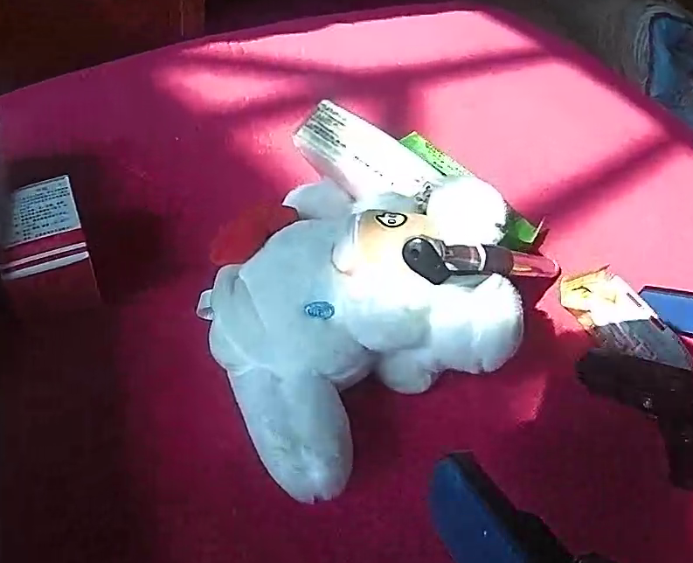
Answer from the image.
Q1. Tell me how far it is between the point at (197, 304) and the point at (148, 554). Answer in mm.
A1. 95 mm

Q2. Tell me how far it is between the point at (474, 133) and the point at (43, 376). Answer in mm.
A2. 271 mm

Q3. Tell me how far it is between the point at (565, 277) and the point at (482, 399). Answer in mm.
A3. 89 mm

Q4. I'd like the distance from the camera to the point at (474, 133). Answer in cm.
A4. 31.7 cm

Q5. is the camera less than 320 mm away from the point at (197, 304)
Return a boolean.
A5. true

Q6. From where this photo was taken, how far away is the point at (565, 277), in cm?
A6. 24.7 cm

